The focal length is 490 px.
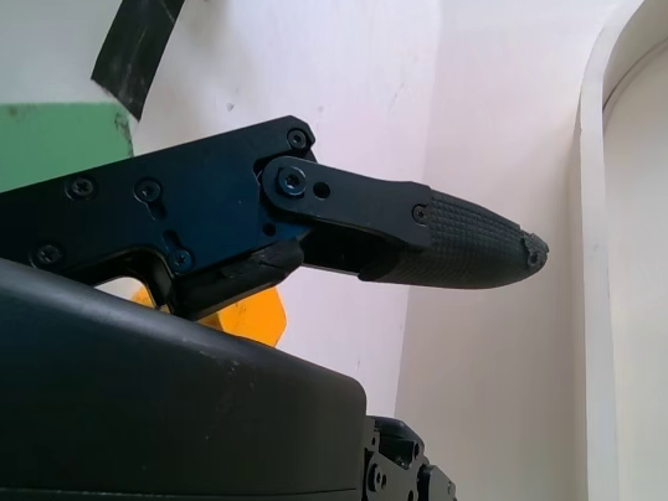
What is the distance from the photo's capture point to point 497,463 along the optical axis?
0.654 meters

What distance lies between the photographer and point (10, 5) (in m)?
0.163

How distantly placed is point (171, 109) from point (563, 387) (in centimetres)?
65.5

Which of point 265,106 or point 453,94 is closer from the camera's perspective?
point 265,106

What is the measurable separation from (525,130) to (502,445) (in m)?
0.618

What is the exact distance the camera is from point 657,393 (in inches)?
27.07

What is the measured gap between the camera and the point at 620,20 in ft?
2.842

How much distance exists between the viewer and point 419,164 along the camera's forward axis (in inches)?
31.72

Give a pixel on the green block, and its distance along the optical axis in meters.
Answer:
(16, 149), 0.126 meters

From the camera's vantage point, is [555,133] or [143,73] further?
[555,133]

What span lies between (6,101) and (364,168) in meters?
0.396

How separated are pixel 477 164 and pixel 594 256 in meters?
0.408

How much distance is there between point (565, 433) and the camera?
2.154 feet

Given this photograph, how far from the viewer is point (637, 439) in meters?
0.671

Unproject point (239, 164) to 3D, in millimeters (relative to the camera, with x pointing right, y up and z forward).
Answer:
(-17, 15, 88)

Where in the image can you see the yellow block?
[251, 318]

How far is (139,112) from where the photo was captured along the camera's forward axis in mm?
213

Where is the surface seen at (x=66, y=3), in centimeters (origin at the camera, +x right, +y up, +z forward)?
(-10.0, 9.3, 18.2)

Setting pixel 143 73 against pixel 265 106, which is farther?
pixel 265 106
